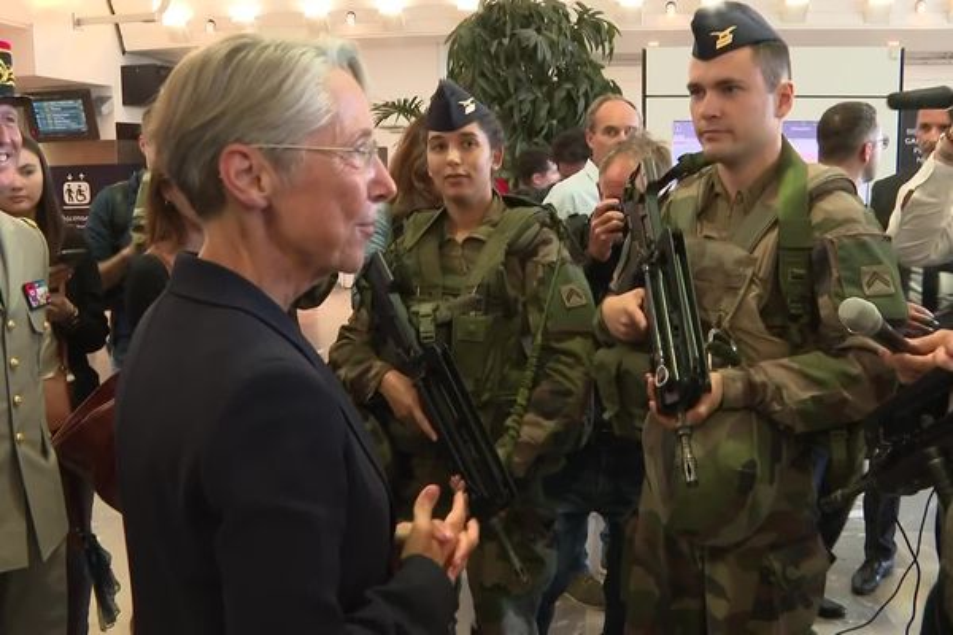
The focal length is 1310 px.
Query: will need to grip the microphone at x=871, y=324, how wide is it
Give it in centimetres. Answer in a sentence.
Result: The real-world width of the microphone at x=871, y=324 is close to 4.6 cm.
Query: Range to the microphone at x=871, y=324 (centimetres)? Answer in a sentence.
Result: The microphone at x=871, y=324 is at a depth of 217.6 cm.
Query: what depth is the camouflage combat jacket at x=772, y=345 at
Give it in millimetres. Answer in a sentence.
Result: The camera is separated from the camouflage combat jacket at x=772, y=345 by 2597 mm.
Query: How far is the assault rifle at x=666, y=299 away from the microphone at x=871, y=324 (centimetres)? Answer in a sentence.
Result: Between the assault rifle at x=666, y=299 and the microphone at x=871, y=324, the distance is 48.6 cm.
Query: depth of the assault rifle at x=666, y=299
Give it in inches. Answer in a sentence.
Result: From the lens, the assault rifle at x=666, y=299 is about 101.1 in away.
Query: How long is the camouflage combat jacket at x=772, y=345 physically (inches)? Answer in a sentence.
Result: In real life, the camouflage combat jacket at x=772, y=345 is about 29.7 in long.
